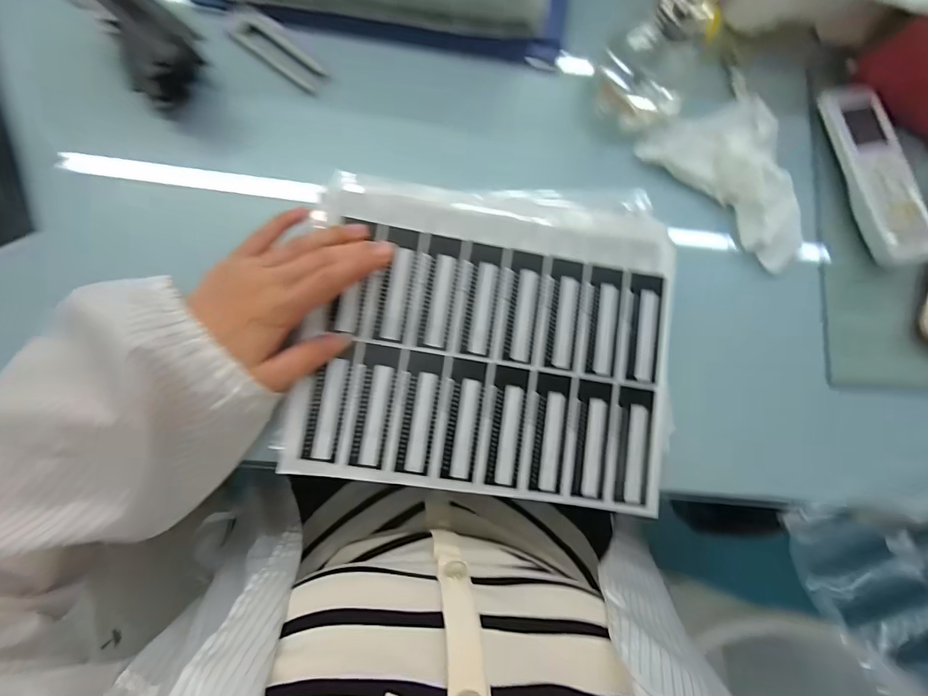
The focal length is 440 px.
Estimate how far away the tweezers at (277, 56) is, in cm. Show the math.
Edges: (229, 12), (324, 80)
Actual size across the line of sight ≈ 10.0 cm
Size in the image = √((324 − 229)² + (80 − 12)²) = 117 px
Distance = focal length × actual size / size in the image = 440 × 10.0 / 117 = 37.6 cm
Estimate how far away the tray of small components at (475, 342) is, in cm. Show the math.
Edges: (300, 332), (666, 375)
Actual size across the line of sight ≈ 27.7 cm
Size in the image = √((666 − 300)² + (375 − 332)²) = 369 px
Distance = focal length × actual size / size in the image = 440 × 27.7 / 369 = 33.0 cm
